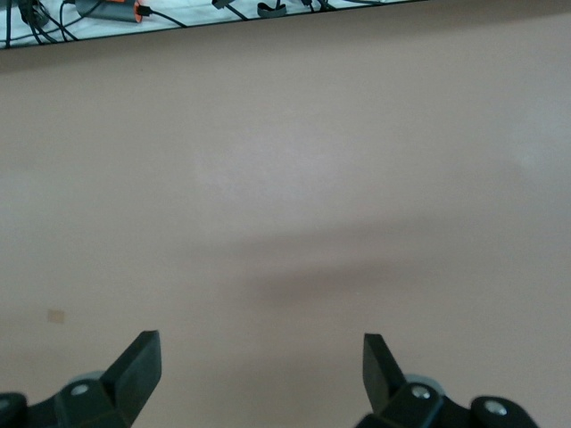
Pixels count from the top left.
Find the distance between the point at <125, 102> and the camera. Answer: 22.8 inches
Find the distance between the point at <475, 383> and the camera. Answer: 23.3 inches
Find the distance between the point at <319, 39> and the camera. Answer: 22.5 inches
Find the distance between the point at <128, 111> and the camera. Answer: 22.9 inches
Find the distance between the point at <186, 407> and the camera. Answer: 23.8 inches
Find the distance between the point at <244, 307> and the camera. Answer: 23.4 inches
